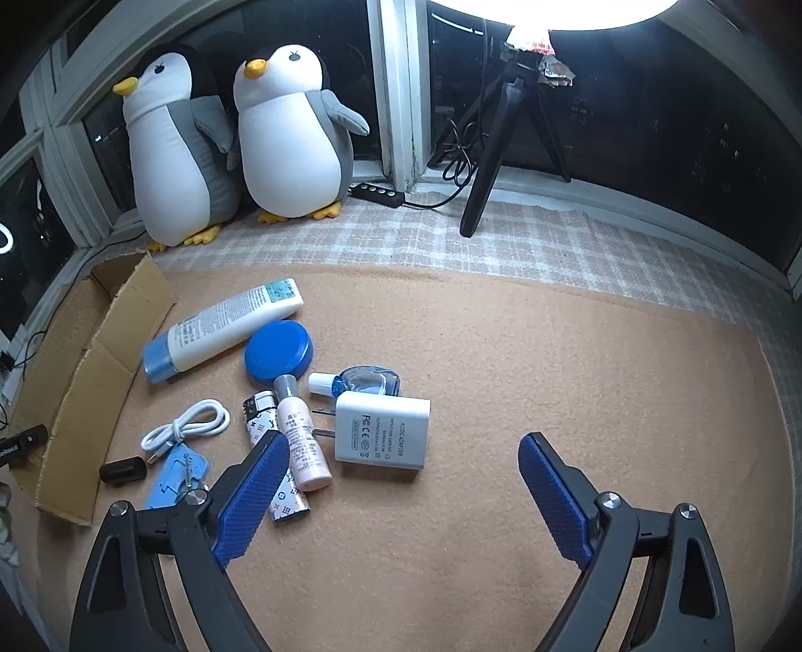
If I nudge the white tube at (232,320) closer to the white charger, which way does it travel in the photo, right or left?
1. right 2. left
1. right

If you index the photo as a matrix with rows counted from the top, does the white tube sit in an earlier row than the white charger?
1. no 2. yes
2. yes

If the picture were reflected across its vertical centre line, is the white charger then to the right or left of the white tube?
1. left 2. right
1. left

